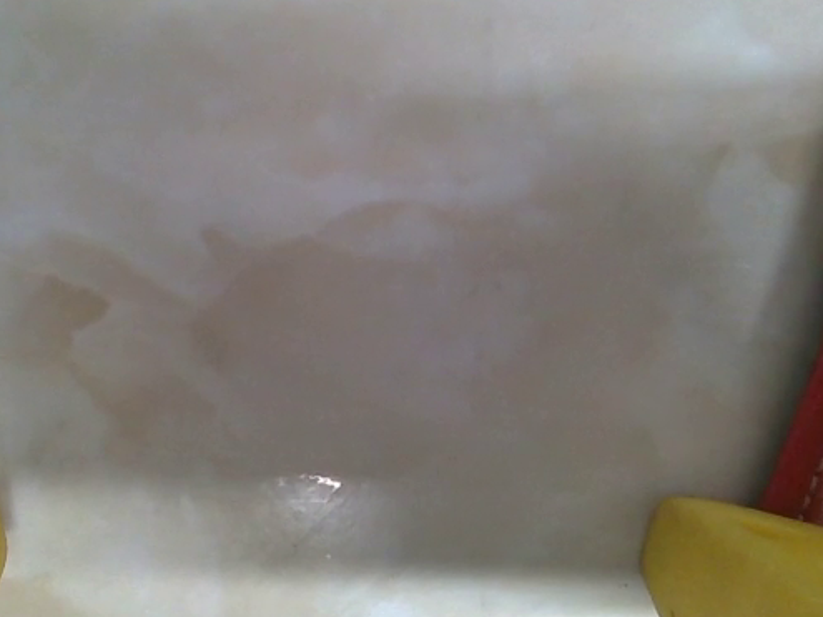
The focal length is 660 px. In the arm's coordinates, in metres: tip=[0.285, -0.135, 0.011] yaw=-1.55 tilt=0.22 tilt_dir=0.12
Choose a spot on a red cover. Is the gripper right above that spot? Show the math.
Red cover: at (817, 484)
Where the gripper would land: (325, 519)
Offset right in the picture ≈ 0.063 m
Offset up in the picture ≈ 0.011 m
Picture right, in the arm's axes = (cos(yaw), sin(yaw)) = (cos(-1.55), sin(-1.55)) = (0.021, -1.000)
Picture up, in the arm's axes = (-sin(yaw), cos(yaw)) = (1.000, 0.021)
Move = offset right · picture right + offset up · picture up = 0.063 · (0.021, -1.000) + 0.011 · (1.000, 0.021) = (0.012, -0.063) m
Target = tip + move = (0.285, -0.135) + (0.012, -0.063) = (0.297, -0.198) m
Distance to move = √(0.012² + (-0.063)²) = 0.064 m
Lined up (within 0.02 m)? 0.064 ≥ 0.02, so no
